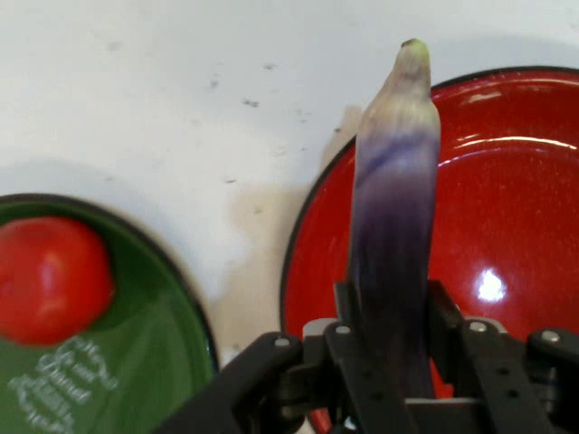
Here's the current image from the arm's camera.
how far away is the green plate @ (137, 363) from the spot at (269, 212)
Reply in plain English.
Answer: Taking depth into account, the spot at (269, 212) and the green plate @ (137, 363) are 120 mm apart.
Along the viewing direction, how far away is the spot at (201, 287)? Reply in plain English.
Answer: From the lens, the spot at (201, 287) is about 326 mm away.
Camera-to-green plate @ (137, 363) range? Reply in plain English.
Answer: From the look of it, the green plate @ (137, 363) is 329 mm from the camera.
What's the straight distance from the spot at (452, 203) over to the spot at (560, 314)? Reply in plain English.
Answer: In the real scene, the spot at (452, 203) and the spot at (560, 314) are separated by 81 mm, point to point.
